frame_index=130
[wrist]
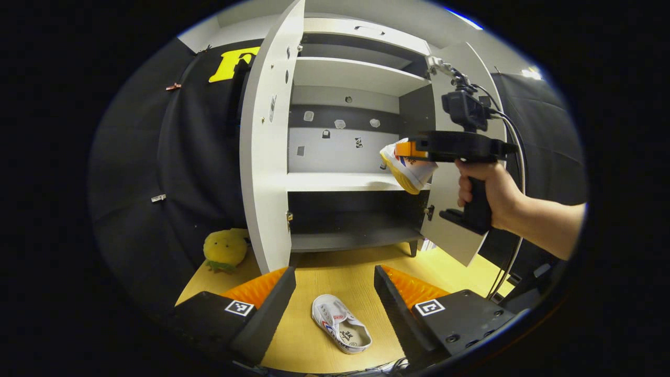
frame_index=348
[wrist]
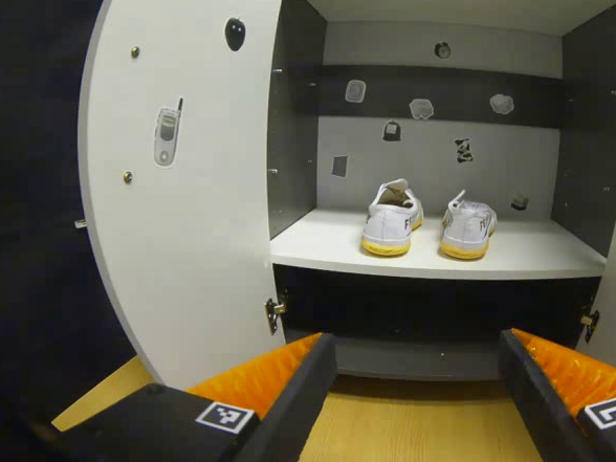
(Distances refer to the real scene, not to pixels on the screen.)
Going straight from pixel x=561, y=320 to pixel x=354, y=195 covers 0.475 m.
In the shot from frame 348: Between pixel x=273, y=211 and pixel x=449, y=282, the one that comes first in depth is pixel x=273, y=211.
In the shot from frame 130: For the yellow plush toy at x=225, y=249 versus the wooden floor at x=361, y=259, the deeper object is the wooden floor.
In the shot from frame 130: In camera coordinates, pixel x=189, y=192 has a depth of 0.636 m.
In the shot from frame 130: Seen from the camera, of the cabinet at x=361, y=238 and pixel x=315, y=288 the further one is the cabinet at x=361, y=238.
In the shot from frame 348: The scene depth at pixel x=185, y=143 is 0.277 m.
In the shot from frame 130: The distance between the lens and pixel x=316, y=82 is 0.558 m.
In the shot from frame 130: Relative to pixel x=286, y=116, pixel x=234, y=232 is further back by 0.170 m.
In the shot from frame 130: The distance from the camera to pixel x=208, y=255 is 0.388 m.
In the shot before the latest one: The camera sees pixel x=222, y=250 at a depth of 0.420 m.
